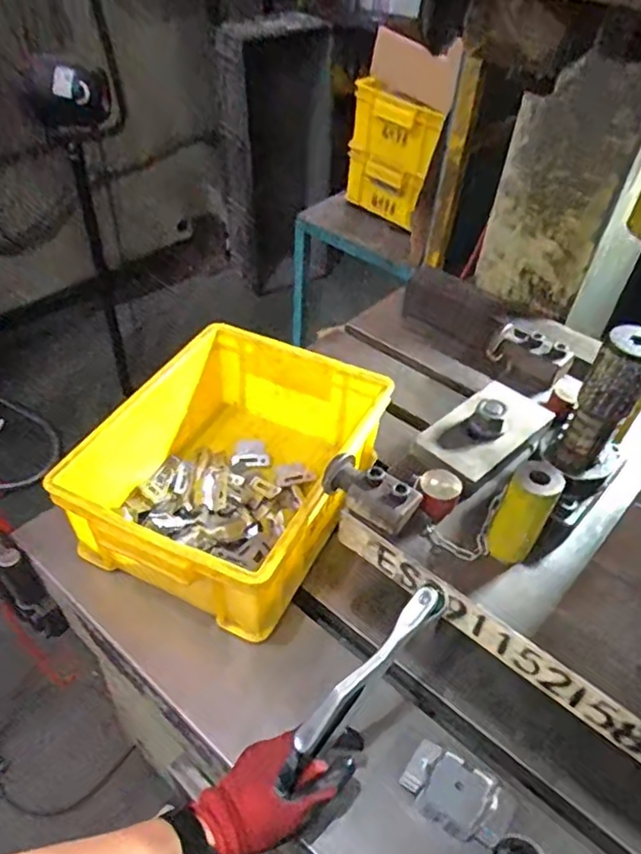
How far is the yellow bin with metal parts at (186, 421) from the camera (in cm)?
71.1
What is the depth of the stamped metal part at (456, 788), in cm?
53.1
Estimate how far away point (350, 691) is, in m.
0.480
